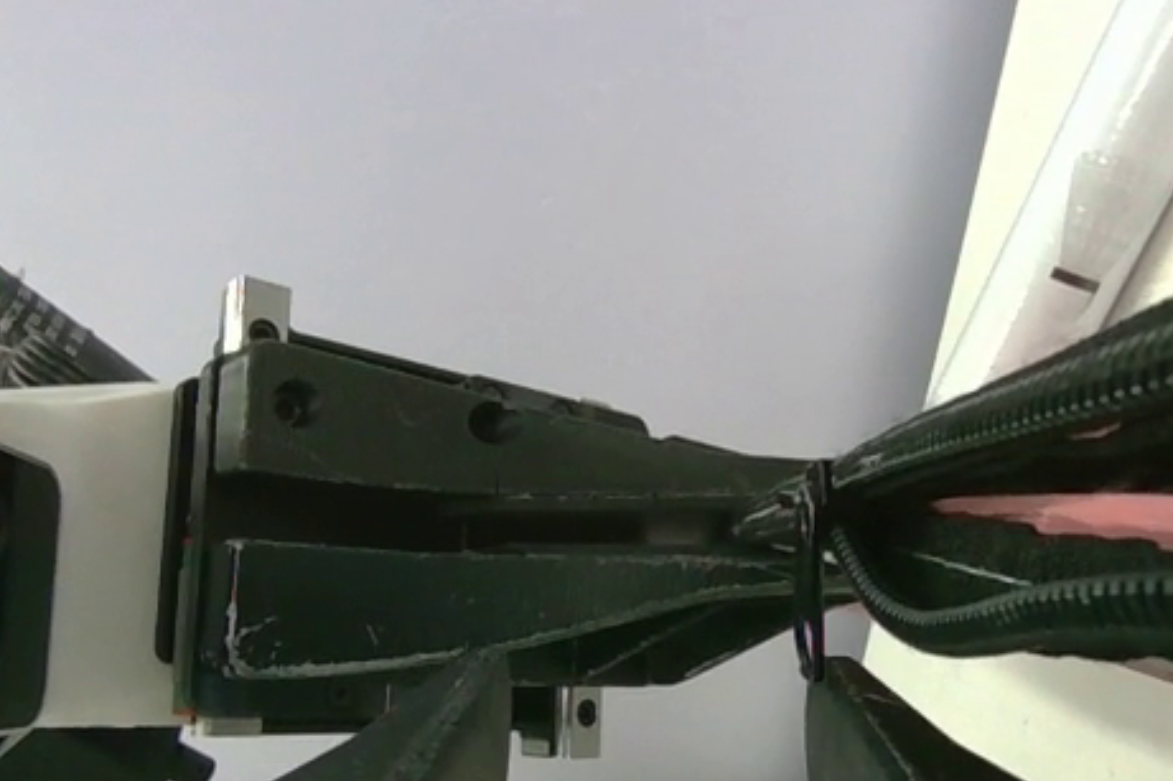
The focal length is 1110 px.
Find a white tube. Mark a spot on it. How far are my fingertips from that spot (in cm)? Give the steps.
Where the fingertips would meet: pixel (653, 673), depth ≈ 14.9 cm
White tube: pixel (1166, 75), depth ≈ 51.7 cm
Forward = object depth - fingertip depth = 51.7 - 14.9 = 36.8 cm
Right of the fingertips ≈ 23.5 cm
Down from the fingertips ≈ -23.7 cm
Distance = √(forward² + right² + down²) = √(36.8² + 23.5² + (-23.7)²) = 49.7 cm
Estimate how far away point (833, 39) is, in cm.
74.3
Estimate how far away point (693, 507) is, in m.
0.190
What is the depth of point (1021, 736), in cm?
59.9
